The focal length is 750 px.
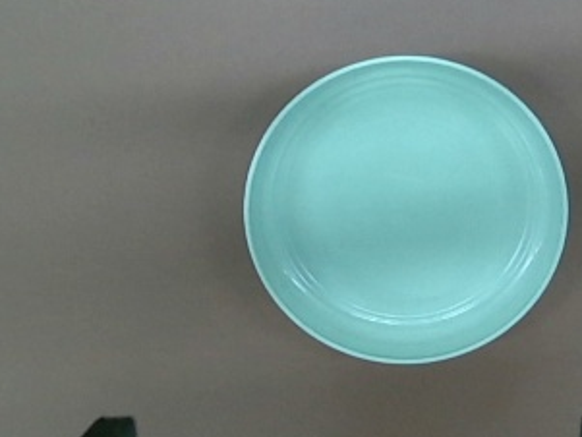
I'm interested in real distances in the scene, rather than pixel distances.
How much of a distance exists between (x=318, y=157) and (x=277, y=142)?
0.095 feet

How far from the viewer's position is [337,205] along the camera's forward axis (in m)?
0.481

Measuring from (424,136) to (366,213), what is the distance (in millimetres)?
62

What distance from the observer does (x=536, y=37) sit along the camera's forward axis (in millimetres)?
436

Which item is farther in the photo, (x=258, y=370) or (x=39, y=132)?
(x=258, y=370)

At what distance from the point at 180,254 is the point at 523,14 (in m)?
0.268

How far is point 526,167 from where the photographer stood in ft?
1.483

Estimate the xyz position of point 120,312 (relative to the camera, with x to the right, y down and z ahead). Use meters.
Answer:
(-0.111, 0.061, 0.529)

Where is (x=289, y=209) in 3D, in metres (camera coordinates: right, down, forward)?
(0.000, -0.006, 0.485)

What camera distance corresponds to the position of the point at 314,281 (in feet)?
1.626

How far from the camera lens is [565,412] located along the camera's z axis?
0.510 meters

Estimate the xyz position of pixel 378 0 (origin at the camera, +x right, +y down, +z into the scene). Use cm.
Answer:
(5.2, -13.2, 44.2)

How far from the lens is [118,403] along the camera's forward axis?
0.551 meters

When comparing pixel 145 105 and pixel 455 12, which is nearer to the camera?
pixel 455 12

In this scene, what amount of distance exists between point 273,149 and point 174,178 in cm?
7.1

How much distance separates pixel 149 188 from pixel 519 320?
0.821 feet

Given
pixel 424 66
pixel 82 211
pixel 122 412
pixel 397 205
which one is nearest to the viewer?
pixel 424 66

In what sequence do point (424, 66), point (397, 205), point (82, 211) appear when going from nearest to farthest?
point (424, 66) < point (397, 205) < point (82, 211)

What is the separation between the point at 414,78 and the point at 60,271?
0.265m

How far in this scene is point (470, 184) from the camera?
0.465m

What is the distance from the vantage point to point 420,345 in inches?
19.19

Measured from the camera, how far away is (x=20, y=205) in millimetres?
515
